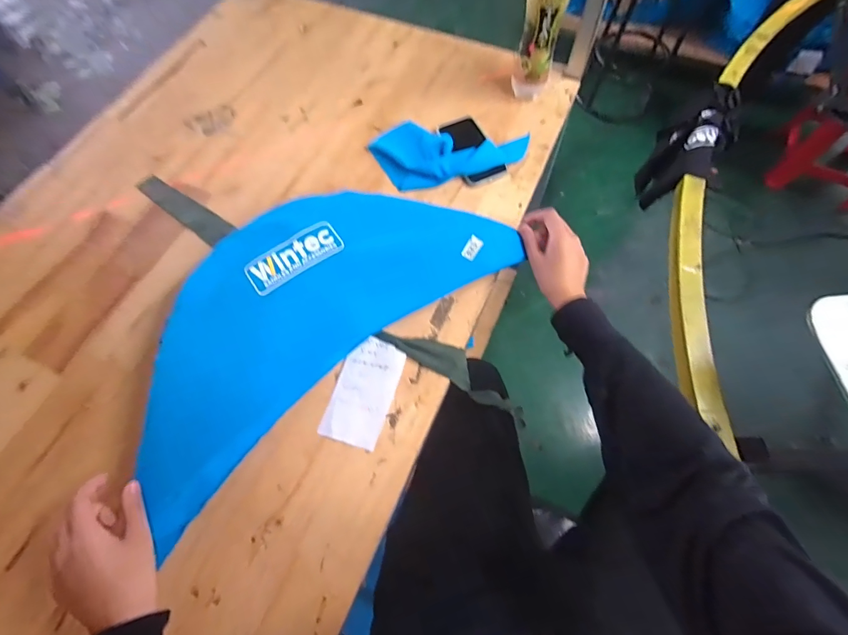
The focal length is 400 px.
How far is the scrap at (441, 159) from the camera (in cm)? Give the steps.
Edge pixels: (367, 148), (528, 148)
Real span ≈ 27.6 cm
Span in pixels = 528 − 367 = 161 px
Distance from the camera = focal length × real span ÷ span in pixels = 400 × 27.6 ÷ 161 = 68.6 cm
